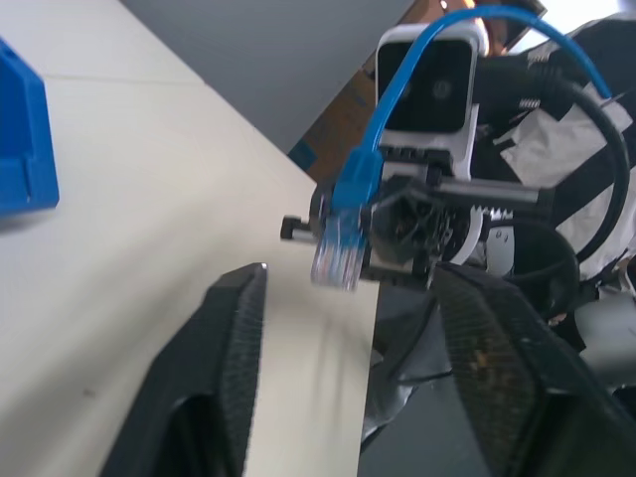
### Camera distance of the point at <8, 205>?
(A) 0.096 metres
(B) 0.189 metres
B

### How much distance separates the camera from the point at <39, 375>?
(A) 0.348 metres
(B) 0.177 metres
(C) 0.684 metres
B

### Is the point at <181, 237> at less than 0.58 metres from the camera?
(A) Yes
(B) No
A

### I want to know how far the point at <39, 375> is from the point at <47, 429>. [m]
0.025 metres

### How far from the camera would you say the point at <329, 437> is?
(A) 0.271 metres
(B) 0.159 metres
A

